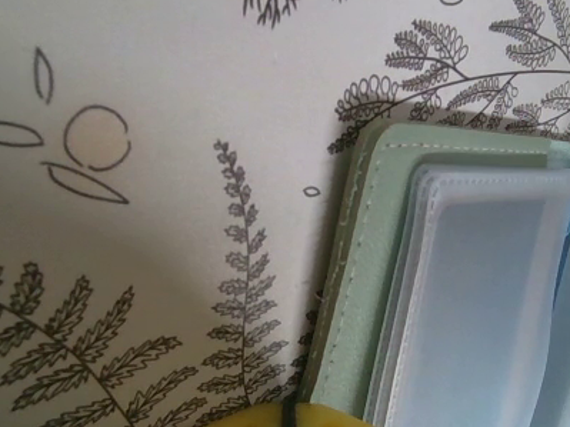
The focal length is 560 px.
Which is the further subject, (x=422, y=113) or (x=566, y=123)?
(x=566, y=123)

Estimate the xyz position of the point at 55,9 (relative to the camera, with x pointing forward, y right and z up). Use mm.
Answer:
(54, -22, 20)

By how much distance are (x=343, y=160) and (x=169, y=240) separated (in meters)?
0.031

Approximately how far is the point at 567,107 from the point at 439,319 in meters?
0.064

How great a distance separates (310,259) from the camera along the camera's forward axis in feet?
0.285

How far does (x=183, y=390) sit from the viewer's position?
78 millimetres

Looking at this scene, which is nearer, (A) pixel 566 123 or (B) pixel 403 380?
(B) pixel 403 380

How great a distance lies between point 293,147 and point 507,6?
5.3cm

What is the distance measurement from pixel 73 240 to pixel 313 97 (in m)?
0.037

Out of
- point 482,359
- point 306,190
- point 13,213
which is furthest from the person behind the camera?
point 482,359

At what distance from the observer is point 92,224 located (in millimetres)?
62

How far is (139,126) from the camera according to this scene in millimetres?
63

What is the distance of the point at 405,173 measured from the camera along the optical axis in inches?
3.40

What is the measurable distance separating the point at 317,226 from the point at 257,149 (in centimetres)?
1.8

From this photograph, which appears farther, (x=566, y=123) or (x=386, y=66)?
(x=566, y=123)

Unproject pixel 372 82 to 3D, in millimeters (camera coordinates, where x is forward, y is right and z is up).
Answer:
(85, 13, 20)

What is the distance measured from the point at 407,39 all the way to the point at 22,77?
0.057 metres

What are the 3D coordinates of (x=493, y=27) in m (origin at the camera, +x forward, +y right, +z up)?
(0.100, 0.037, 0.033)

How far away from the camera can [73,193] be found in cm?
6.0

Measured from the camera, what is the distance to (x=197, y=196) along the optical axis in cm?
7.0

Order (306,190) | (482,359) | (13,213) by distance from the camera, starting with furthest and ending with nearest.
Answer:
(482,359) > (306,190) > (13,213)

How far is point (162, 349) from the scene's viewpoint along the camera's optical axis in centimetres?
7.4

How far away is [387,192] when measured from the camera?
0.279 feet
